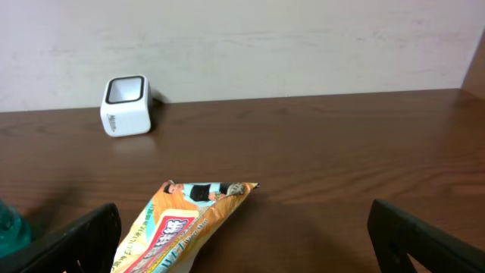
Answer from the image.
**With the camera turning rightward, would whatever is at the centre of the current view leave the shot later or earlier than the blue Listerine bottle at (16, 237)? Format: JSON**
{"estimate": "later"}

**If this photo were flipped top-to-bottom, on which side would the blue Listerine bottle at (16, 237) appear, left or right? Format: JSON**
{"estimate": "left"}

